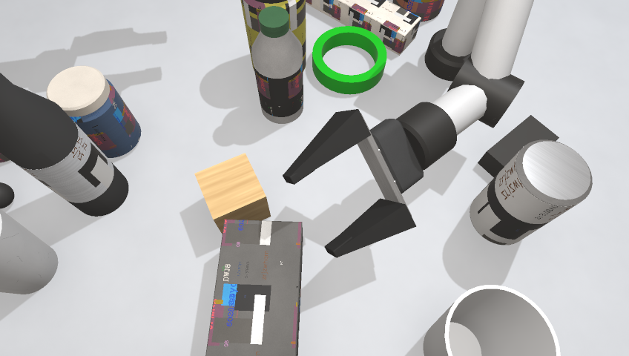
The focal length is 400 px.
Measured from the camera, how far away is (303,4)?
44.8 centimetres

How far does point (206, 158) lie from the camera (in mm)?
489

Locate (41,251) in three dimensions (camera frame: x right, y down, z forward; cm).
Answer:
(-27.2, 7.3, 39.7)

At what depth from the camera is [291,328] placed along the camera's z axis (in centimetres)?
34.1

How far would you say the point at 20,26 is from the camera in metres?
0.582

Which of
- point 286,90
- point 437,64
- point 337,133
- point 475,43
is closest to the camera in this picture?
point 337,133

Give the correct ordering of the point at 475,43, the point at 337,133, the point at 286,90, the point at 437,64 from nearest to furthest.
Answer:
the point at 337,133, the point at 475,43, the point at 286,90, the point at 437,64

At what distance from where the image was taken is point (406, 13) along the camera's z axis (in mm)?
551

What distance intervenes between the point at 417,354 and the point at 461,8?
1.267ft

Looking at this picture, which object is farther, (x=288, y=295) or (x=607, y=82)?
(x=607, y=82)

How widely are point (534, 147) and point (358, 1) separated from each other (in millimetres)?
327

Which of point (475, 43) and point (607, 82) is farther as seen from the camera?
point (607, 82)

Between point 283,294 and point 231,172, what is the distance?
14.0 cm

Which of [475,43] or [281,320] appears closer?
[281,320]

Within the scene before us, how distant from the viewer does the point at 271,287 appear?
14.02 inches

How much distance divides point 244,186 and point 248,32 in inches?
7.72

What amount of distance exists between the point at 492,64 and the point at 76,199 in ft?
1.440

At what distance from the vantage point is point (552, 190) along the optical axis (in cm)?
34.0

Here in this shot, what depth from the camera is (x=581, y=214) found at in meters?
0.462

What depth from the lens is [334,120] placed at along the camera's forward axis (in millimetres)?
357

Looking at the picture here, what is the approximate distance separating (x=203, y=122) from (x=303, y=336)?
287 mm

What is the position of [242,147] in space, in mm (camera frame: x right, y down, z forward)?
(-89, -37, 496)

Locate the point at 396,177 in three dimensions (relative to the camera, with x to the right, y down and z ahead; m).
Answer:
(0.076, 0.000, 0.367)
